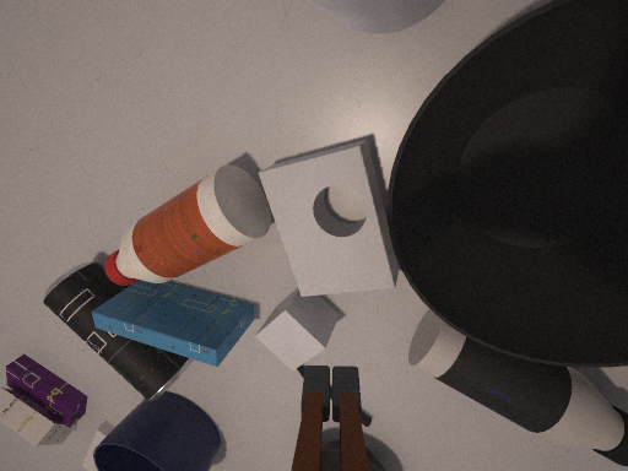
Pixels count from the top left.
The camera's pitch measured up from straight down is 30°.
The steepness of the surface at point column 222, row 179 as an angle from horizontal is 90°.
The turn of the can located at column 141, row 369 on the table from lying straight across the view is 43°.
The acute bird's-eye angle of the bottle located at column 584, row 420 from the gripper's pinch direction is 23°.
